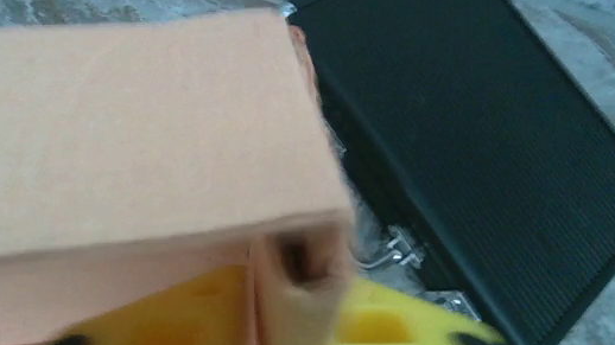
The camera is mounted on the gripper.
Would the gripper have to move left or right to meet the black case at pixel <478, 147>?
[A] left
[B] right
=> B
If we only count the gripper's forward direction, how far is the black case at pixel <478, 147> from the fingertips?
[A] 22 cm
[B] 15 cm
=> A
